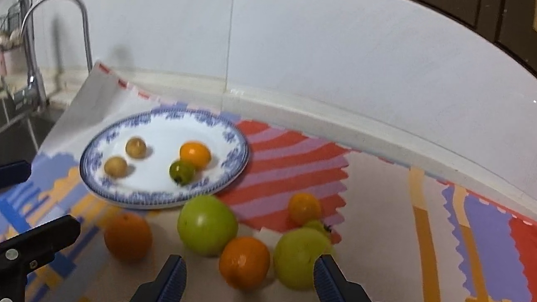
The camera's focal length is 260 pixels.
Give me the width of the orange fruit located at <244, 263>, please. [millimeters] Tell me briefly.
Around 36 mm, I'd say.

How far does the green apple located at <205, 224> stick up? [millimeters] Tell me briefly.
It stands 43 mm high.

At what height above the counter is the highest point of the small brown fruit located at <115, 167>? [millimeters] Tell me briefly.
It reaches 24 mm.

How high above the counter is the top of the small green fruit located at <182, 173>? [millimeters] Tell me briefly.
It reaches 24 mm.

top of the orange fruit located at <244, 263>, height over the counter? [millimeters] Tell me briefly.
Its top is 35 mm up.

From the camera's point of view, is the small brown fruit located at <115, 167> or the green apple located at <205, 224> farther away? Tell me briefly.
The farther one is the small brown fruit.

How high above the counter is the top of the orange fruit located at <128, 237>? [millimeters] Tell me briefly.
Its top is 33 mm up.

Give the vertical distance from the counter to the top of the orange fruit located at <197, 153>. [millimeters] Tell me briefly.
It reaches 29 mm.

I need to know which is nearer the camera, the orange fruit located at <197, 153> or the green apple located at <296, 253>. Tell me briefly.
That's the green apple.

